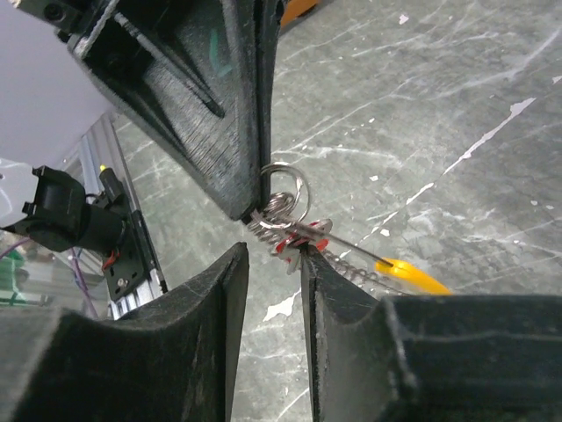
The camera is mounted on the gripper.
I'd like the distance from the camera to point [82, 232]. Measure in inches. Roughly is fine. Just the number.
18
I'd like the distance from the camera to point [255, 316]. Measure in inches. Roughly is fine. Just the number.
14
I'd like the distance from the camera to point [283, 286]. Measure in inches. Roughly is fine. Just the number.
14
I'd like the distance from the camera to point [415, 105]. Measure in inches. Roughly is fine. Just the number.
14
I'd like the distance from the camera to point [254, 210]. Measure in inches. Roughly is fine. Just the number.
5
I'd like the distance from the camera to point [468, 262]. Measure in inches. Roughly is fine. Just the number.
11
